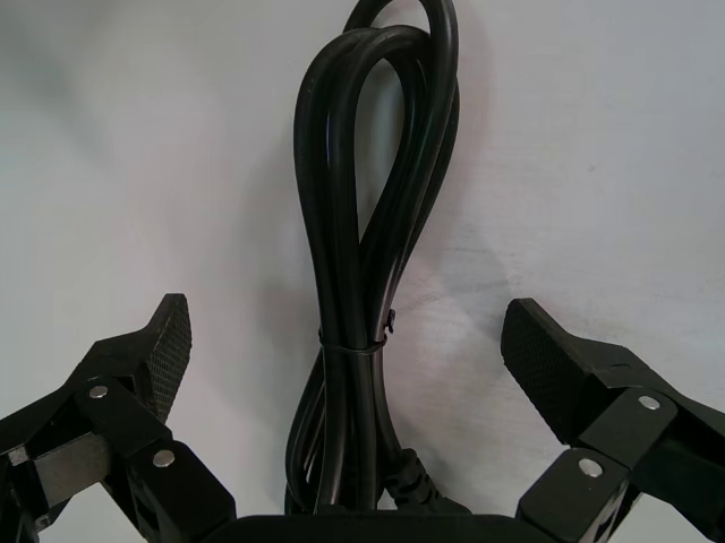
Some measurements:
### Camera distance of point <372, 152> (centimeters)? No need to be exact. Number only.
16

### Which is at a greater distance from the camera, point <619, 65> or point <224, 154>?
point <224, 154>

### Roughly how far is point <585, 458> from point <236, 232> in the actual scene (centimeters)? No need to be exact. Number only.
14

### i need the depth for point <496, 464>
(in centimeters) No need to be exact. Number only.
18

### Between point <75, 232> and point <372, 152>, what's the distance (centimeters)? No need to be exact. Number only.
13

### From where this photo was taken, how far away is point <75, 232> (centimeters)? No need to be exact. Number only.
20

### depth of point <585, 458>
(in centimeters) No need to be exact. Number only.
9

